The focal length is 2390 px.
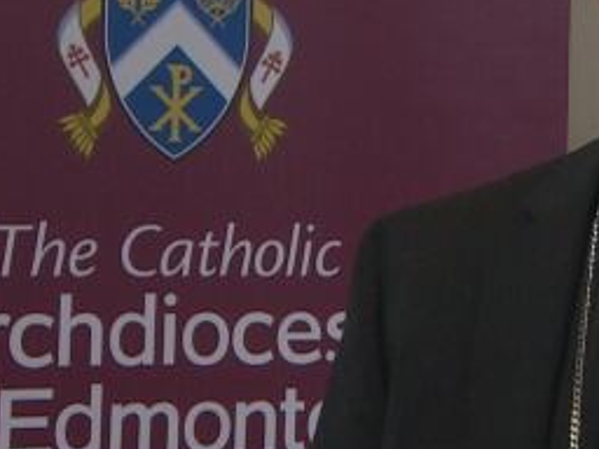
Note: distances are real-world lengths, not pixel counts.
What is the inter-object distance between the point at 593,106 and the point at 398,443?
369 centimetres

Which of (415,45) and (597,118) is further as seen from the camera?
(597,118)

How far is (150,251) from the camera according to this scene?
9.46 ft

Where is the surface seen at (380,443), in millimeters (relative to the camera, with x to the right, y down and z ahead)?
(57, 154, 1699)

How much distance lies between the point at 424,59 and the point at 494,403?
1.36m

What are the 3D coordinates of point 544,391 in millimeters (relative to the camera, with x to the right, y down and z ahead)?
(173, 119, 1695)

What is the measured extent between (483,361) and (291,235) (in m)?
1.27

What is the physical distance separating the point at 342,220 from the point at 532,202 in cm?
121

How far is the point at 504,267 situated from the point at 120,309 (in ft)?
3.84

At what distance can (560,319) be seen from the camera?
5.66ft

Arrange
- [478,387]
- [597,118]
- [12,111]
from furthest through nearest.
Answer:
[597,118] → [12,111] → [478,387]

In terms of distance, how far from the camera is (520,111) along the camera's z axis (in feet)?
10.1

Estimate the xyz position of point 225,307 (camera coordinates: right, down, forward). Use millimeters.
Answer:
(-89, 100, 2924)

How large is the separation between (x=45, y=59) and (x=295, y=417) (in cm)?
54

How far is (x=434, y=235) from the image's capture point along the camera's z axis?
5.80 ft

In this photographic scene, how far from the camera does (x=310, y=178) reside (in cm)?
297

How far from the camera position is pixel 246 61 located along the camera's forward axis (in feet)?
9.62

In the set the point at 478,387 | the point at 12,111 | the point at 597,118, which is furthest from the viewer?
the point at 597,118

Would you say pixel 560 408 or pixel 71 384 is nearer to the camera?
pixel 560 408

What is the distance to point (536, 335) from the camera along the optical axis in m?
1.72

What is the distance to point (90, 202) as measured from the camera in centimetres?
286

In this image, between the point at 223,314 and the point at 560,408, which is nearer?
the point at 560,408

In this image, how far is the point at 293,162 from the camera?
117 inches
